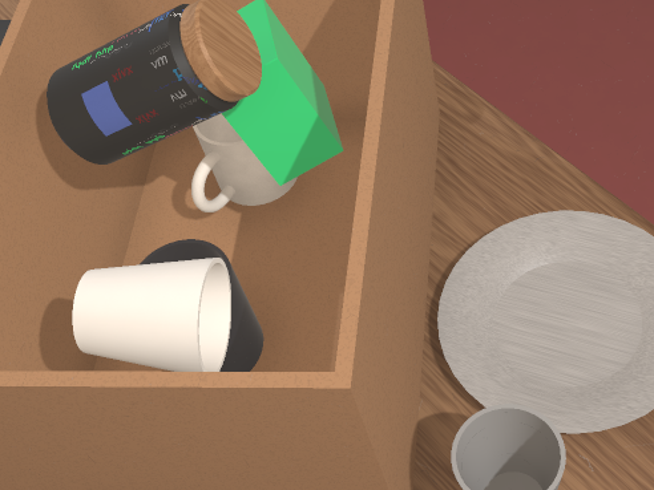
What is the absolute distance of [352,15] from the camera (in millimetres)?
777

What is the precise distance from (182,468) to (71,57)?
33.3cm

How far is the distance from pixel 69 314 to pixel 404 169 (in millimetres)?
270

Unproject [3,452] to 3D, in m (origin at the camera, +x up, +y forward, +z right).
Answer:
(-0.120, 0.591, -0.187)

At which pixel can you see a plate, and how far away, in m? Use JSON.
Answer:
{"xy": [570, 319], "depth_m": 0.719}

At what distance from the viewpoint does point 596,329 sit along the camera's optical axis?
27.97 inches

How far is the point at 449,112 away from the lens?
2.838ft

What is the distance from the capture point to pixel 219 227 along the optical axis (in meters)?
0.835

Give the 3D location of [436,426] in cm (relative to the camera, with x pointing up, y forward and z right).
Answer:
(-12.7, 69.6, 7.6)

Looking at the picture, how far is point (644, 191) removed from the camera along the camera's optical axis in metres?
1.702

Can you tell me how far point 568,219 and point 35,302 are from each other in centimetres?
39.1

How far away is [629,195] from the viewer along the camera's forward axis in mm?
1703

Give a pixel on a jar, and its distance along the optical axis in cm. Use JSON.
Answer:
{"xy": [154, 81], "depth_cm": 61.1}

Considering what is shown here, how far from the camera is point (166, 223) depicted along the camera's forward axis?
0.848 m

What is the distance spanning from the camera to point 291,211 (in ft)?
2.723

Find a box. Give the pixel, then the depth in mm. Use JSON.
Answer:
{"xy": [283, 104], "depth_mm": 683}
